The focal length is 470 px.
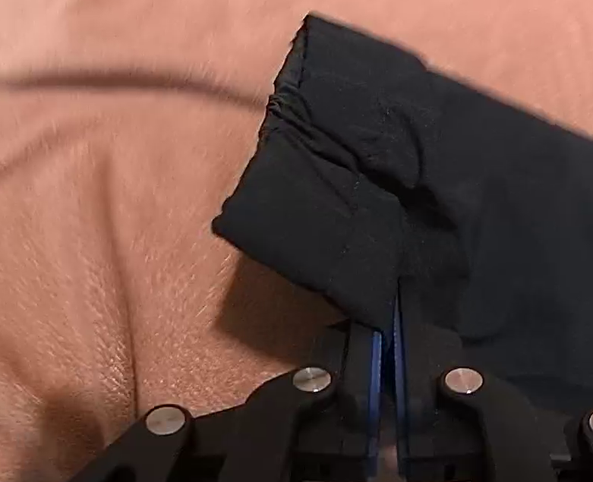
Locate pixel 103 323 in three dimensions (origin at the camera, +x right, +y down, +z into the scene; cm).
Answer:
(-5.9, 2.6, 13.2)

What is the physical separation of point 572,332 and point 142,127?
0.540 ft

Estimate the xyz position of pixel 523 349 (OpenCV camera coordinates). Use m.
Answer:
(0.071, 0.037, 0.135)

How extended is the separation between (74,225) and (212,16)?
0.323 feet

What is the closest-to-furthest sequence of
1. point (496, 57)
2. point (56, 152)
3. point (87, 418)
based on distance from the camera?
point (87, 418), point (56, 152), point (496, 57)

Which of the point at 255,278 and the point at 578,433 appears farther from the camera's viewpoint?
the point at 255,278

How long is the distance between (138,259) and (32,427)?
0.066 meters

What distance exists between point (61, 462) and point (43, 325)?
4.2 cm

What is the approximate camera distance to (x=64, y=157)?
0.479ft

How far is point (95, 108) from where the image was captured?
0.503 feet

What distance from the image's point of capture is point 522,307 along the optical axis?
137 mm

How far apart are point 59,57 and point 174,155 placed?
0.067 metres

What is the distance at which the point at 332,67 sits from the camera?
0.121 meters

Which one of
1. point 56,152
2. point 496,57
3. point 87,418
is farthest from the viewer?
point 496,57

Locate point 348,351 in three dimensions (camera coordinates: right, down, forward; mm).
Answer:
(10, 22, 91)

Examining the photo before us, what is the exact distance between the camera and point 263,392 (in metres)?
0.078

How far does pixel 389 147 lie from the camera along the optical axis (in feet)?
0.383

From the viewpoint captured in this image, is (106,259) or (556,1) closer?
(106,259)

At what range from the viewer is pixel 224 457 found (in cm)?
7.1

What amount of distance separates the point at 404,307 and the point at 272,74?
10.7cm

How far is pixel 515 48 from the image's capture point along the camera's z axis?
193 millimetres

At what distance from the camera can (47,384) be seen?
12.4cm
